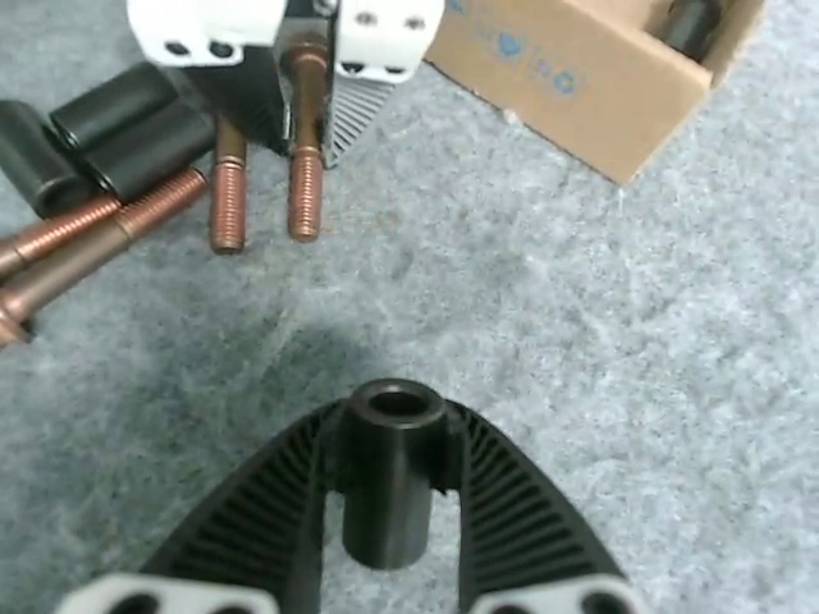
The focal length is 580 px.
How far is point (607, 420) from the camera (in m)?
0.172
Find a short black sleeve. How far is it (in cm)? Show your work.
Pixel: (384, 504)
Edge pixels: (394, 379), (394, 568)
Size in the image = 568 - 379 = 189 px
True size ~ 3.8 cm
Depth = focal length * true size / size in the image = 580 * 3.8 / 189 = 11.7 cm
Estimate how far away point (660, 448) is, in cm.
17.2
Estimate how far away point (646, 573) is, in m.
0.157
